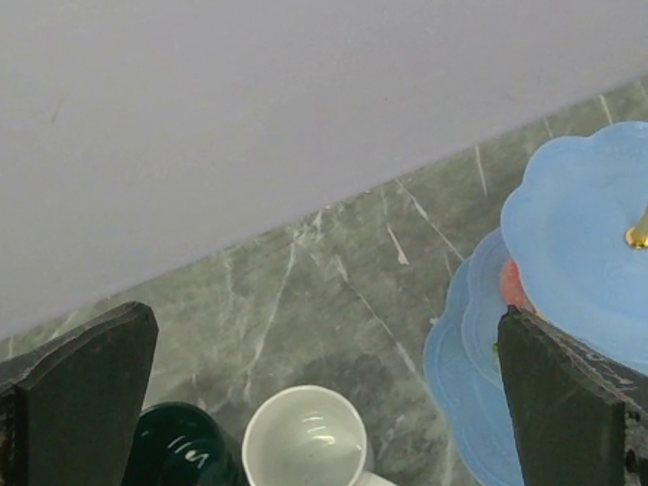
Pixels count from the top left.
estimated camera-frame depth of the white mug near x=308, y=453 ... 51.5 cm.
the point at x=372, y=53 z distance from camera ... 53.4 cm.
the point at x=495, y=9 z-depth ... 54.2 cm.
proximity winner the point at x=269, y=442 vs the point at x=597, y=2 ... The point at x=269, y=442.
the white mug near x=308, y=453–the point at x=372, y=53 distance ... 33.7 cm.
